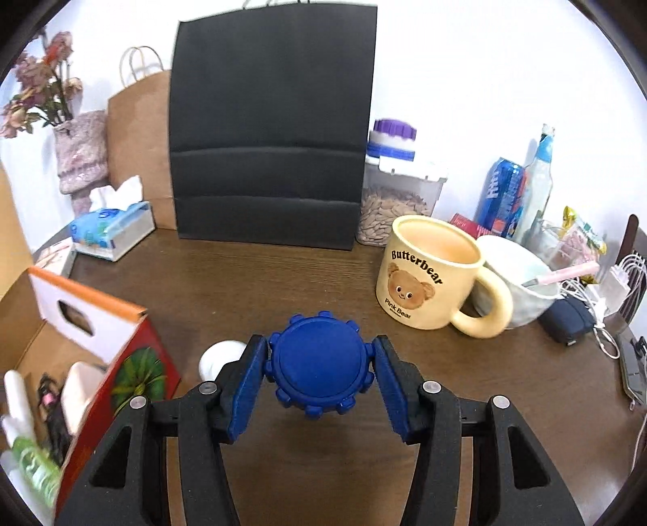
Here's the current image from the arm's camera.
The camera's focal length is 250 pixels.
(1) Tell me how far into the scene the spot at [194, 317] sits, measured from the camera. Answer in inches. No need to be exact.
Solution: 8 inches
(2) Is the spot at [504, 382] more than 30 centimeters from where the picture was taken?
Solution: no
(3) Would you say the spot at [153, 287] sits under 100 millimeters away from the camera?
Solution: no
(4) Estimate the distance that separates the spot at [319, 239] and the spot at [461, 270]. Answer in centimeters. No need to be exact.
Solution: 18 centimeters
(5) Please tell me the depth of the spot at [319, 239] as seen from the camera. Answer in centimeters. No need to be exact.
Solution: 31 centimeters
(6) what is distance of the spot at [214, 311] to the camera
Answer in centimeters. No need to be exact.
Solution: 22 centimeters
